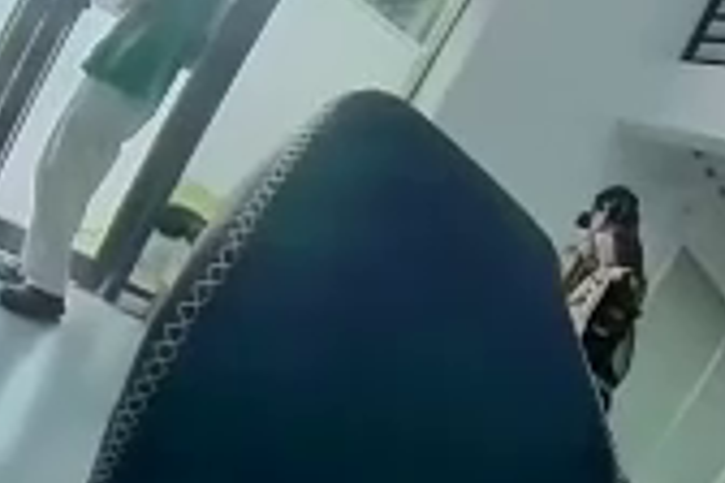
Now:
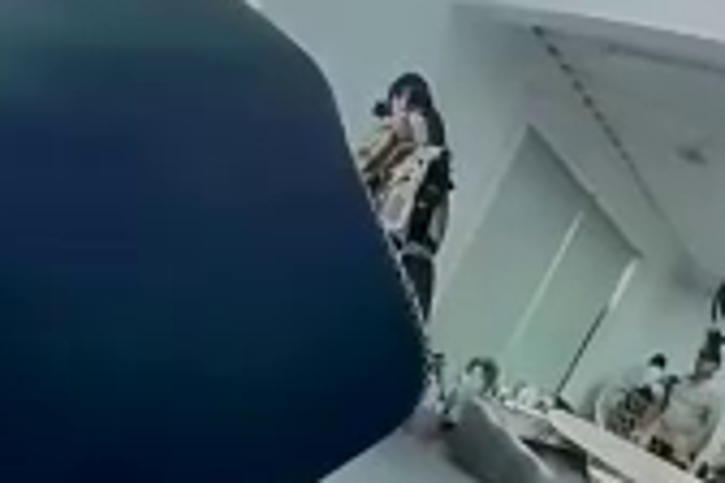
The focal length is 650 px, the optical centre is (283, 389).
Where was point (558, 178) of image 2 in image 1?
[709, 302]
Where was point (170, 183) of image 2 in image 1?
[462, 342]
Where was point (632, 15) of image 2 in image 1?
out of view
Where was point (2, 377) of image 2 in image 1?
[341, 473]
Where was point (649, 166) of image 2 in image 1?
out of view
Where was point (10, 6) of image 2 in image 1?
[383, 211]
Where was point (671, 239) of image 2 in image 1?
out of view
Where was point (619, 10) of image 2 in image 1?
out of view
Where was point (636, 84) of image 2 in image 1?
out of view
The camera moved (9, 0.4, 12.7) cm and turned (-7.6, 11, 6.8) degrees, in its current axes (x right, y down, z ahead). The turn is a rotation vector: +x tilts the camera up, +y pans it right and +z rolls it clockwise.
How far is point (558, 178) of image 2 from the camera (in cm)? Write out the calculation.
Match in image 1: (709, 302)
Lens distortion: too large to triangulate
Estimated depth ≈ 510.6 cm
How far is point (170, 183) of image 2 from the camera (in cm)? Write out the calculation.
Match in image 1: (462, 342)
Lens distortion: too large to triangulate
Estimated depth ≈ 32.9 cm
